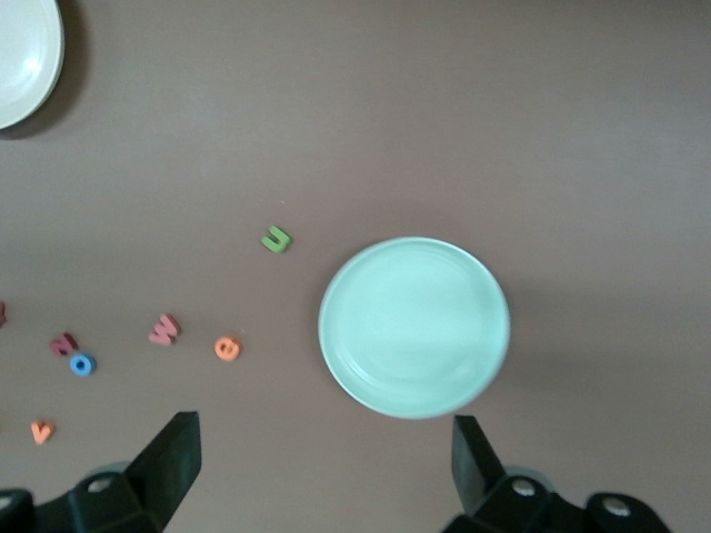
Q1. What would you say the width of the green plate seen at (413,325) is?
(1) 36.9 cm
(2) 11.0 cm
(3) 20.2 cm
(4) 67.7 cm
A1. 3

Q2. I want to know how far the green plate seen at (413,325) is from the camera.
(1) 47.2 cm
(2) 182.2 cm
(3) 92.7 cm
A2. 1

